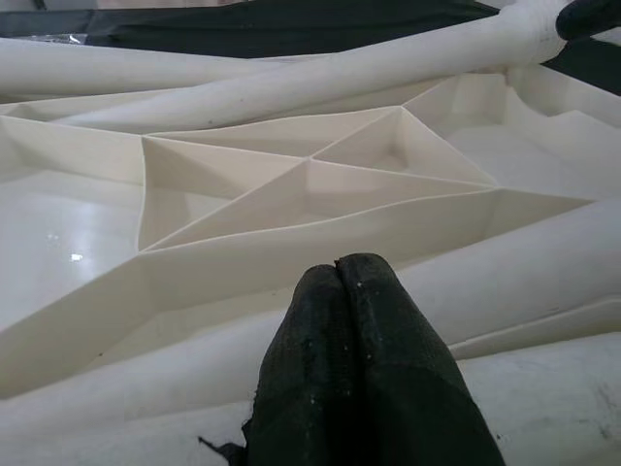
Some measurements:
Measured from the camera, the farther of point (x=519, y=367) and point (x=283, y=351) is point (x=519, y=367).
The nearer to the camera, of point (x=432, y=49) and point (x=426, y=144), is point (x=426, y=144).
Straight-line distance, point (x=564, y=83) to point (x=432, y=49): 10.4 cm.
The z-distance from the camera to point (x=460, y=134) is 30.3 cm.
Point (x=564, y=83) has a depth from the camera of 29.8 cm.
